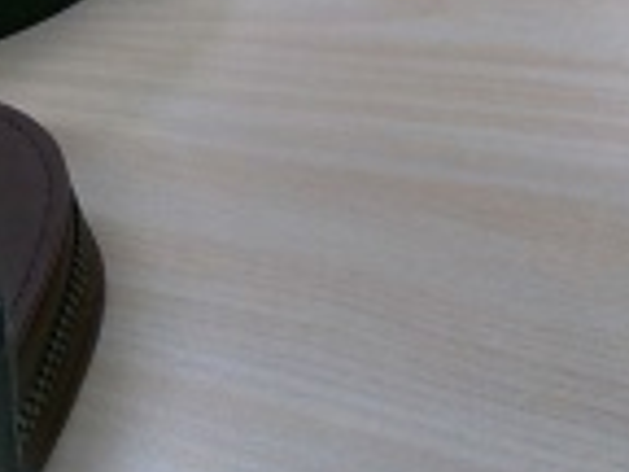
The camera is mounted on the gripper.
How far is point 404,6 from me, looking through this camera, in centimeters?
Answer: The depth is 21.7 centimeters.
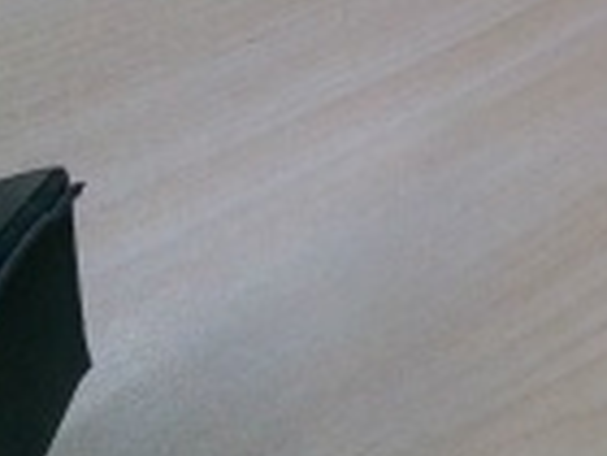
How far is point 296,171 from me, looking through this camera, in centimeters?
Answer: The depth is 15.8 centimeters.
